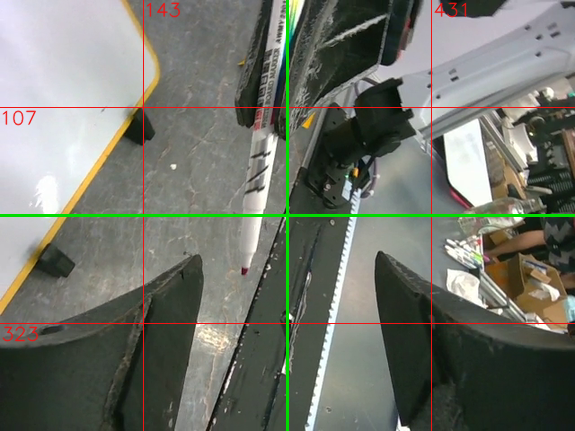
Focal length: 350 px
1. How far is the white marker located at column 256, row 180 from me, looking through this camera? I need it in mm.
144
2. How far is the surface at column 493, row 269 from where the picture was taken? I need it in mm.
2350
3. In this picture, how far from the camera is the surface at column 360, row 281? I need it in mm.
533
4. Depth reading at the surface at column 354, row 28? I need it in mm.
145
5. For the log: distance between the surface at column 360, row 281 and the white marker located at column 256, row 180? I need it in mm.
421
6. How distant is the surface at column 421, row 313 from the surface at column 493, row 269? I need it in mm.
2629
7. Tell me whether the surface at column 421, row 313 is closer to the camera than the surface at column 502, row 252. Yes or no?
yes
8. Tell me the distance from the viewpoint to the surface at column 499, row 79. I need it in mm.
398
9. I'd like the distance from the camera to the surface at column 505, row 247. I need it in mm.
2479
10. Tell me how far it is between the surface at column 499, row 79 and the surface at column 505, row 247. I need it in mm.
2467
